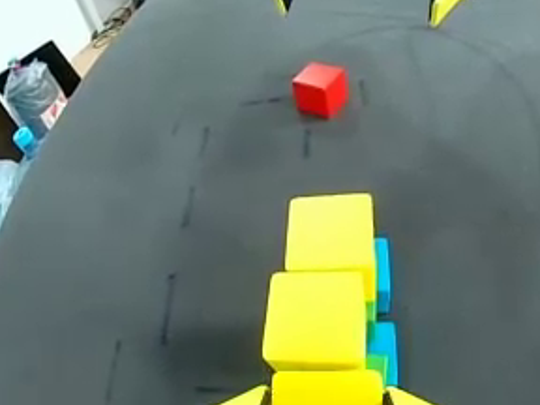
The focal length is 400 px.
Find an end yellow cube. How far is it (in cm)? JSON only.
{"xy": [330, 229], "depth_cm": 13.6}
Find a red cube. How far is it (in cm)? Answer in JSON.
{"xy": [321, 89], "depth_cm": 27.6}
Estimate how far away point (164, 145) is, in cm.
30.8
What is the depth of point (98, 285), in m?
0.240
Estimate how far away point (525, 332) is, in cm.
19.5
